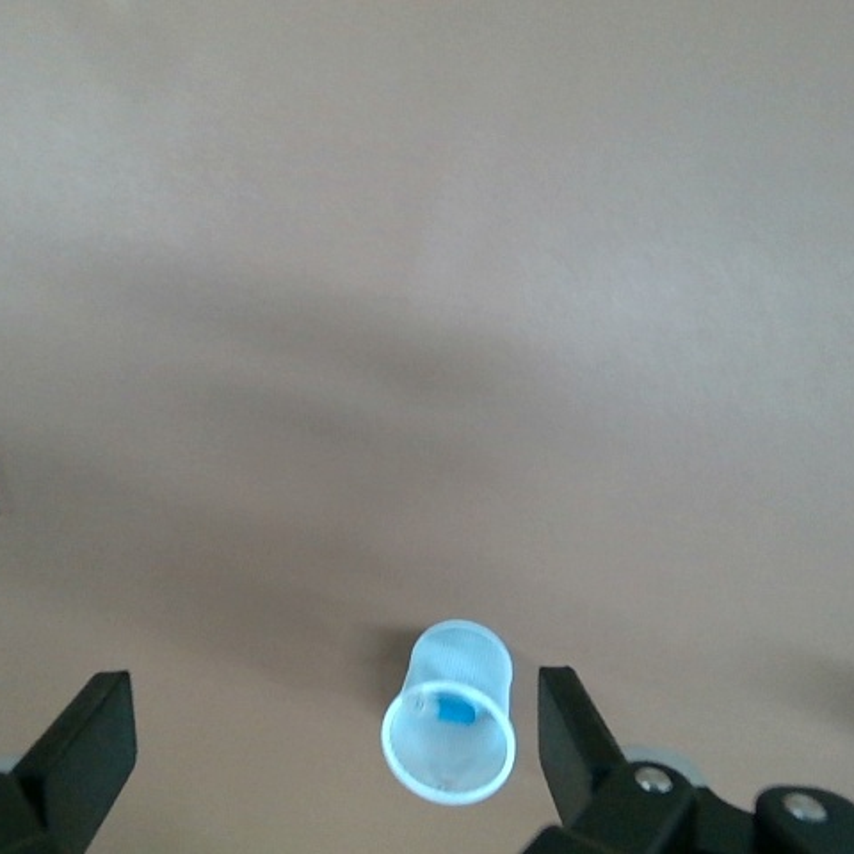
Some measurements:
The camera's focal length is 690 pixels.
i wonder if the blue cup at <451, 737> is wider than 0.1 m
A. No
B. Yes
A
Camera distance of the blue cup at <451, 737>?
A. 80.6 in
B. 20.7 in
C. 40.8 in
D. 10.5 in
B
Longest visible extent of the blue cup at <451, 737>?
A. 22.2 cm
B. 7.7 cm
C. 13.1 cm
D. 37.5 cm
C
